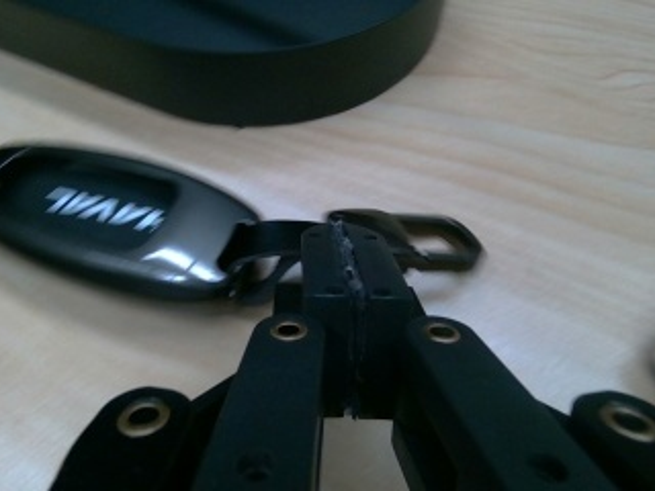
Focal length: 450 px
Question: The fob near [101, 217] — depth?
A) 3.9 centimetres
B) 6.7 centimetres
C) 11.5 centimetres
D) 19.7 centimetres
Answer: C

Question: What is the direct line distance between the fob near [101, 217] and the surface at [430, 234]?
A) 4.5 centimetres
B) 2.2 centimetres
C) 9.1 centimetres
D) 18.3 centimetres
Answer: C

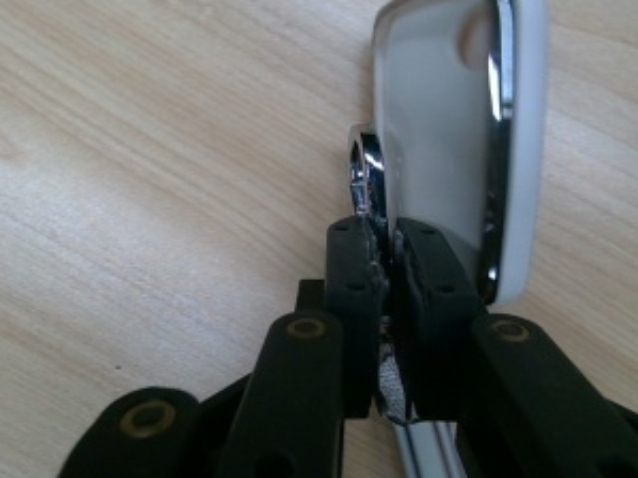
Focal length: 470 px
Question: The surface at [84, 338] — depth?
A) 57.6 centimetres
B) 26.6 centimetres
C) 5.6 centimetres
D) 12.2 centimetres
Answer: D

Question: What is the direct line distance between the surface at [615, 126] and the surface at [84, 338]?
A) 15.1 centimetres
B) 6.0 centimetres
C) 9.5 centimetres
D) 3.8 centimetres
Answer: A

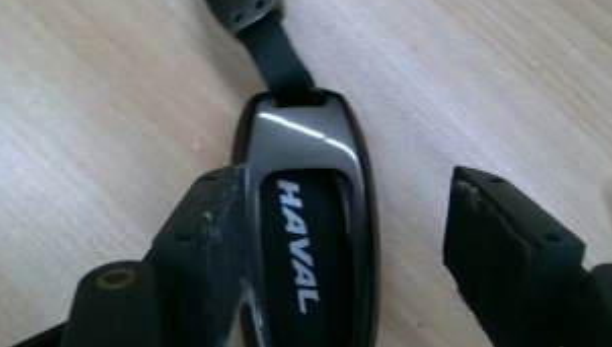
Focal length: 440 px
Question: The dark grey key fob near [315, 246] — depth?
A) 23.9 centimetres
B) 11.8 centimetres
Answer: B

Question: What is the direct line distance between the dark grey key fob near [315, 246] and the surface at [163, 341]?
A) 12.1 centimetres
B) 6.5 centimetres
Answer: B

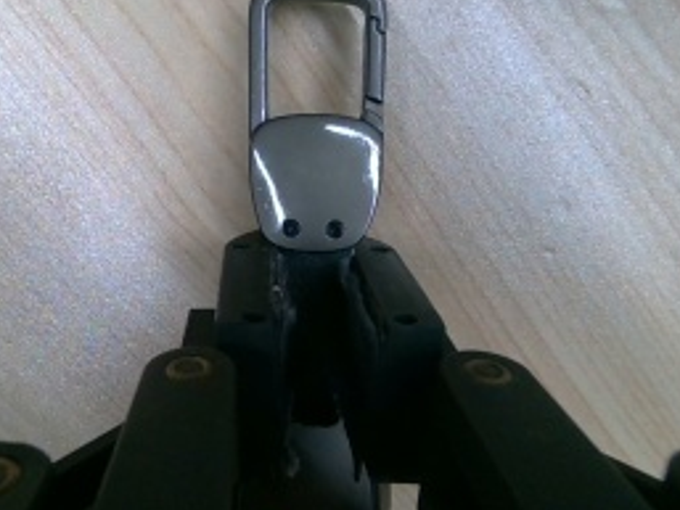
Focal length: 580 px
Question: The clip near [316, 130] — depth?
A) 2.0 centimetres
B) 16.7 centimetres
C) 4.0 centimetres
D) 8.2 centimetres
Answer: D

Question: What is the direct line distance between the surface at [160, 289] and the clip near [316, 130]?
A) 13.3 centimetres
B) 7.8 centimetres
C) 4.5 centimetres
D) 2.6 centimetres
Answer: C

